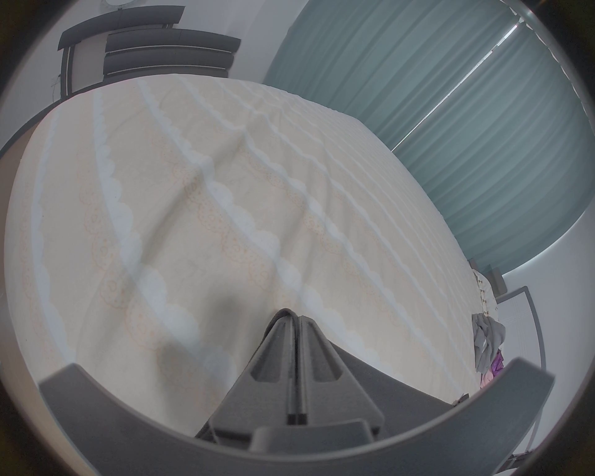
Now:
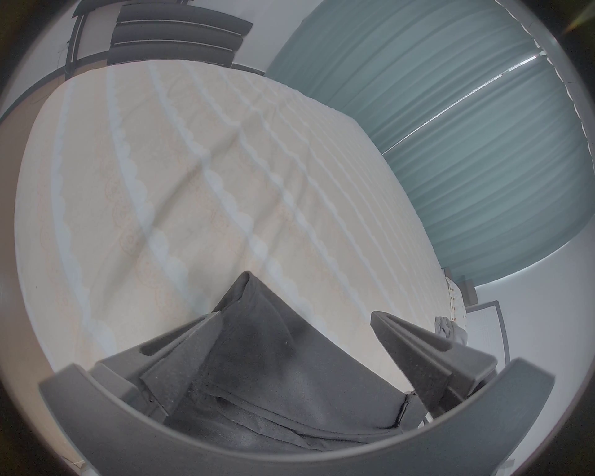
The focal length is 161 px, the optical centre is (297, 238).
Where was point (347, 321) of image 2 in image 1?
[399, 345]
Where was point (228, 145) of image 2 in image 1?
[234, 151]
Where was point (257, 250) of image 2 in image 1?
[288, 279]
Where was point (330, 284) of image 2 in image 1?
[377, 305]
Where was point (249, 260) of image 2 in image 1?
[280, 294]
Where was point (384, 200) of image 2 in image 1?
[406, 197]
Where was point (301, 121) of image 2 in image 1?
[309, 123]
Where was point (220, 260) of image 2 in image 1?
[241, 301]
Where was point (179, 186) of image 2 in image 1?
[175, 205]
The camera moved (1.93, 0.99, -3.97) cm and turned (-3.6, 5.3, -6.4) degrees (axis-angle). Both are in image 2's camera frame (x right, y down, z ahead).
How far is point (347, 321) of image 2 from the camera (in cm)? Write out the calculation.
Same point in image 1: (399, 345)
Lens distortion: too large to triangulate
Depth ≈ 19.7 cm
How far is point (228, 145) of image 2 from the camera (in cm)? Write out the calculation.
Same point in image 1: (234, 151)
Lens distortion: too large to triangulate
Depth ≈ 17.6 cm
